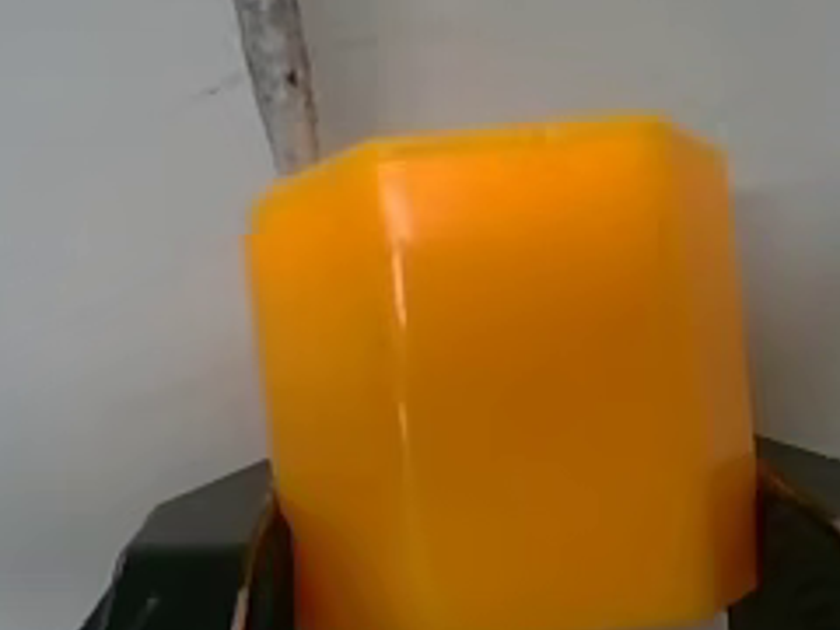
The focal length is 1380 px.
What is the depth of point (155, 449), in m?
0.10
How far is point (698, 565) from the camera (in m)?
0.08
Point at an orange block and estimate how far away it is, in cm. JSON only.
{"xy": [498, 316], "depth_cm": 7.8}
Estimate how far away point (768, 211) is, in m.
0.10
